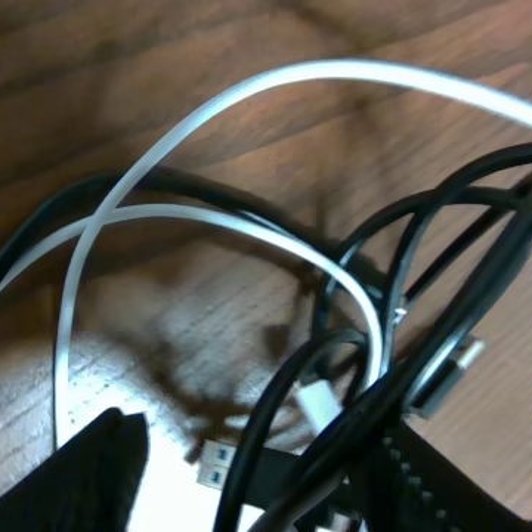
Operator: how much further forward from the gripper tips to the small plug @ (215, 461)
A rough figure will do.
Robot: 3cm.
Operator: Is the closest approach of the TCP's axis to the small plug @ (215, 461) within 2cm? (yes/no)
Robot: No.
